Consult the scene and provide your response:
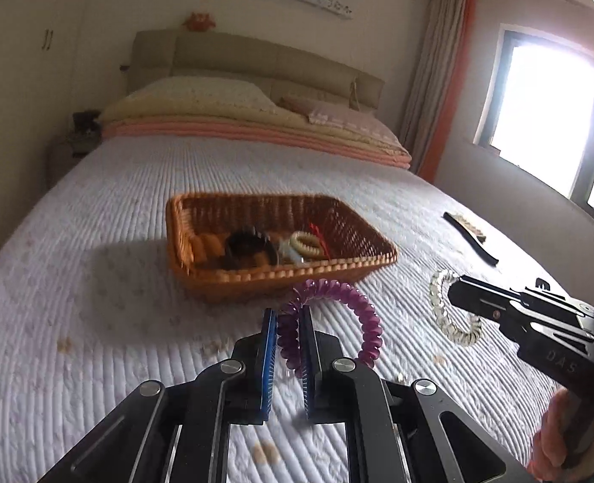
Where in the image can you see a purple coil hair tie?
[368, 314]

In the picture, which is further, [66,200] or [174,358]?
[66,200]

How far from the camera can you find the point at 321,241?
39.0 centimetres

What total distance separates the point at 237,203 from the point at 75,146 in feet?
4.977

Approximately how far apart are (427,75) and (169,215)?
8.231 ft

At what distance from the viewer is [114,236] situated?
1.058ft

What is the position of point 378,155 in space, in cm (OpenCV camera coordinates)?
(49.2, -51.7, 147.1)

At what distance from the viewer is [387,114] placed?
213.4 cm

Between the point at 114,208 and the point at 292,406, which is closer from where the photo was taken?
the point at 292,406

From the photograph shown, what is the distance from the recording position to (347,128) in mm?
1331

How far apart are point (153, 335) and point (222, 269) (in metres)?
0.111

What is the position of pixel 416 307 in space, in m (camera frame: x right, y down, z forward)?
(0.180, 0.097, 0.357)

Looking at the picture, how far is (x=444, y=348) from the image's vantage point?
0.954ft

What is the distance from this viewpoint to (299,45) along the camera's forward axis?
156.0cm

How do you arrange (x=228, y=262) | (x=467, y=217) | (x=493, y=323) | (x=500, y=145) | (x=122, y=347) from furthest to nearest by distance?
(x=500, y=145) > (x=467, y=217) > (x=493, y=323) > (x=228, y=262) > (x=122, y=347)

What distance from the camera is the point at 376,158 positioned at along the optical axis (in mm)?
1471

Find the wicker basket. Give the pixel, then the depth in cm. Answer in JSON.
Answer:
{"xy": [276, 276], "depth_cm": 24.9}

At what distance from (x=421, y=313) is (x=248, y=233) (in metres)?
0.271

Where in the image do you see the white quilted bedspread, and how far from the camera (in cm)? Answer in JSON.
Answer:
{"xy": [97, 289], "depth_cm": 23.5}

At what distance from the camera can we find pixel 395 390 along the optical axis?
0.069 meters
